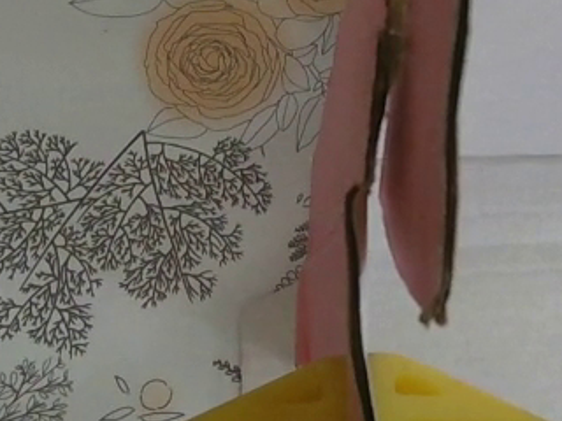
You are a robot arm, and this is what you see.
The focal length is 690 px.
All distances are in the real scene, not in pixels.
* **Euclidean pixel [39, 113]–pixel [162, 325]:** 6.7 cm
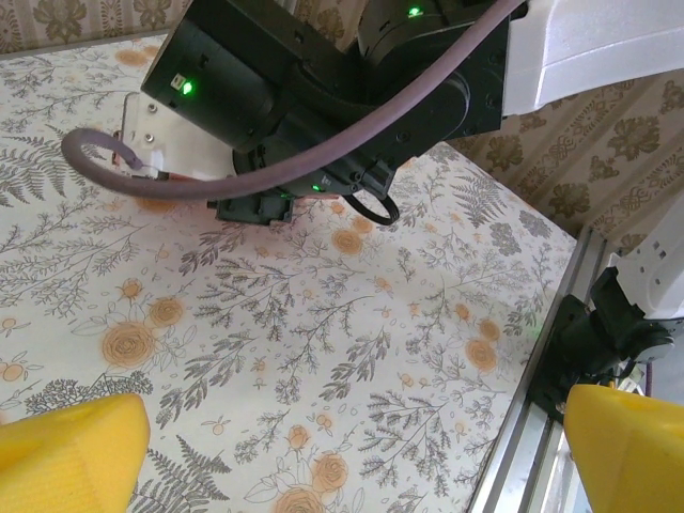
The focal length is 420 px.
* **Euclidean pixel [556, 110]–pixel [234, 417]:** 65.8 cm
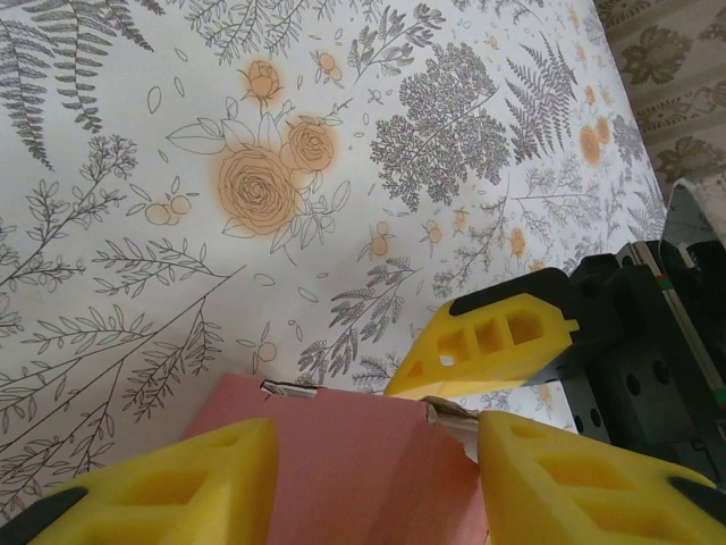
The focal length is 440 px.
* **Euclidean pixel [32, 409]–pixel [10, 380]:** 1.2 cm
